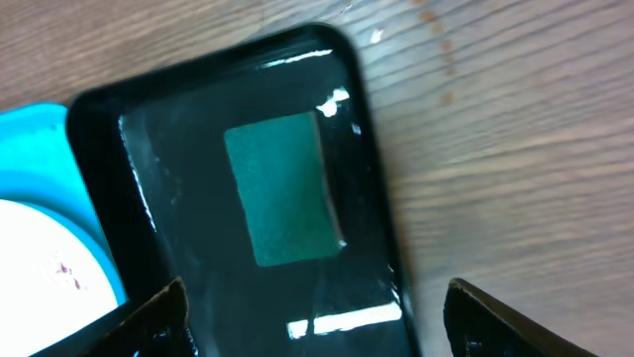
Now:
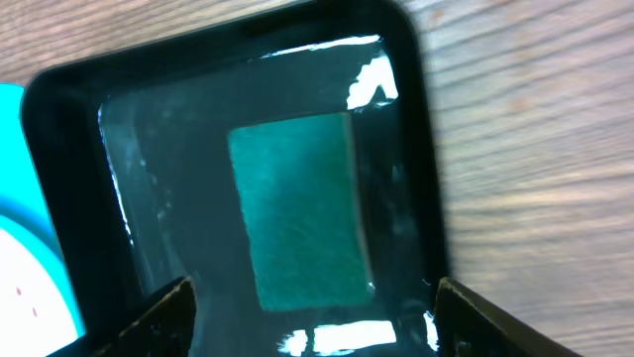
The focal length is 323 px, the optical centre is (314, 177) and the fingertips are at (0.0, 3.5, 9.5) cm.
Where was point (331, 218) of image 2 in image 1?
[304, 192]
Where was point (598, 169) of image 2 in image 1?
[509, 144]
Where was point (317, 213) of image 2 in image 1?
[294, 188]
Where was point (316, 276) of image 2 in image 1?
[297, 237]
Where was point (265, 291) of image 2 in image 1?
[260, 251]
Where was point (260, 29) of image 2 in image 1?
[244, 51]
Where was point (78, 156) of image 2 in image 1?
[107, 157]
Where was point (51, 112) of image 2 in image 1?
[86, 124]
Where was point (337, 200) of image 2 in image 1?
[308, 179]
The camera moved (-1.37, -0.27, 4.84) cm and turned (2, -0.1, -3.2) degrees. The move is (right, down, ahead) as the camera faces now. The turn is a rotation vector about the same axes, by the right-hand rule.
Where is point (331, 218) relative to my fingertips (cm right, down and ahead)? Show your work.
Same point in image 1: (304, 192)
Lens distortion: small
Corrected for the turn = (304, 192) rotated by (-2, 0.1, 3.2) degrees = (303, 203)
Disparity in x = 303 - 331 = -28 px
Pixels from centre = 303 - 314 = -11 px
Depth = (focal length * move right - pixels from centre * move ahead) / disparity = (323 * (-1.37) - (-11) * 4.84) / (-28) = (-442.51 - (-53.24)) / (-28) = -389.27 / (-28) = 13.9 cm
Right of the camera = (x - centre x) * depth / focal length = (331 - 314) * 13.9 / 323 = 0.7 cm
Down from the camera = (y - centre y) * depth / focal length = (218 - 177) * 13.9 / 323 = 1.8 cm
Offset = (right, down, depth) - fingertips = (0.7, 1.8, 13.9) - (0.0, 3.5, 9.5) = (0.7, -1.7, 4.4) cm
Between the fingers? no
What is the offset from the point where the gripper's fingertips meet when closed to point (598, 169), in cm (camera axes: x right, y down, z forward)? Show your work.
Same point in image 1: (509, 144)
Lens distortion: small
Corrected for the turn = (509, 144) rotated by (-2, 0.1, 3.2) degrees = (511, 166)
Disparity in x = 511 - 598 = -87 px
Pixels from centre = 511 - 314 = 197 px
Depth = (focal length * move right - pixels from centre * move ahead) / disparity = (323 * (-1.37) - 197 * 4.84) / (-87) = (-442.51 - 953.48) / (-87) = -1395.99 / (-87) = 16.0 cm
Right of the camera: about 14.3 cm
Down from the camera: about -0.4 cm
Offset = (right, down, depth) - fingertips = (14.3, -0.4, 16.0) - (0.0, 3.5, 9.5) = (14.3, -3.9, 6.5) cm
Between the fingers? no
